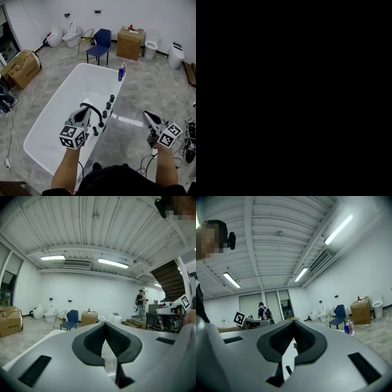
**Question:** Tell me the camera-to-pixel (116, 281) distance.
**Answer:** 3.20 metres

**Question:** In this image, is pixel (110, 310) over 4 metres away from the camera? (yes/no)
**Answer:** no

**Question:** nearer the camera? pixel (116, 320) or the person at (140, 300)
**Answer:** pixel (116, 320)

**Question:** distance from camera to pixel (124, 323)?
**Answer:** 2.60 metres

